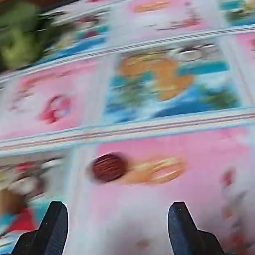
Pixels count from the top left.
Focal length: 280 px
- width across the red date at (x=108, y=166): 0.03 meters
